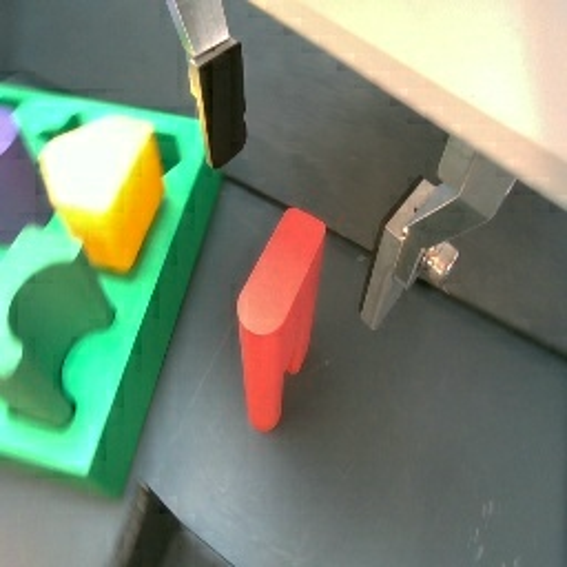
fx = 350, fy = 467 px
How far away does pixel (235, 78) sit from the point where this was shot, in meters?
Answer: Pixel (235, 78) sits about 0.15 m away.
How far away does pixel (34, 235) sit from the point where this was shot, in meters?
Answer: Pixel (34, 235) sits about 0.18 m away.
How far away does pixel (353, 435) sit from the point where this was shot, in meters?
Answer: Pixel (353, 435) sits about 0.24 m away.
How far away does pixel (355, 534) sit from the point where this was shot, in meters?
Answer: Pixel (355, 534) sits about 0.21 m away.
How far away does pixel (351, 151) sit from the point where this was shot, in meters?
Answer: Pixel (351, 151) sits about 0.30 m away.
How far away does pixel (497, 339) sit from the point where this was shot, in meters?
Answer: Pixel (497, 339) sits about 0.27 m away.
